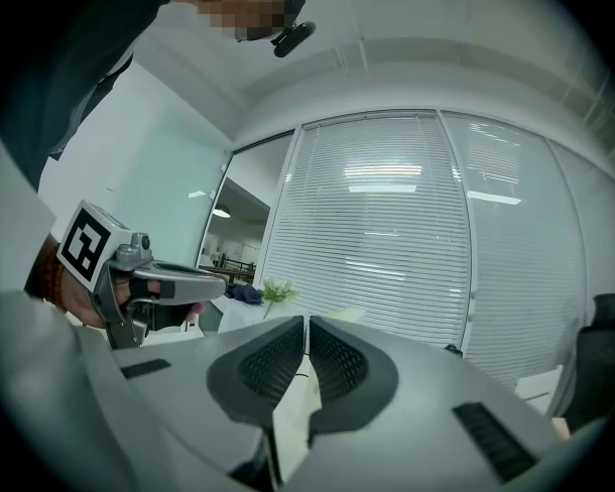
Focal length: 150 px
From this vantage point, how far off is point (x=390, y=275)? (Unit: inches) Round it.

25

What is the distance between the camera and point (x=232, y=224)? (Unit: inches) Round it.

126

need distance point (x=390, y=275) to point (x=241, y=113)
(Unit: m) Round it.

2.33

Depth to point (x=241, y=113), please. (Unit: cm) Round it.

145

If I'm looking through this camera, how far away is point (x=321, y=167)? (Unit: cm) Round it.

91

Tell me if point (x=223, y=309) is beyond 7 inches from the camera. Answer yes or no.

Yes.

